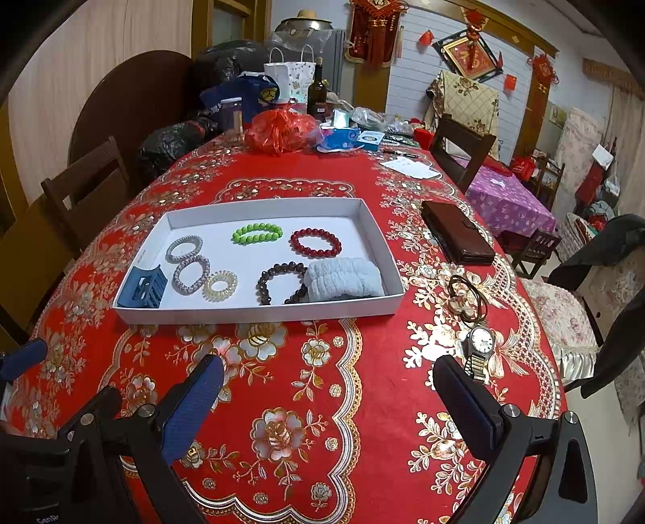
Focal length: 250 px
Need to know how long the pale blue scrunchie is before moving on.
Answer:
approx. 8.0 cm
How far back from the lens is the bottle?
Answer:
approx. 74.9 cm
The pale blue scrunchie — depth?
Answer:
approx. 24.1 cm
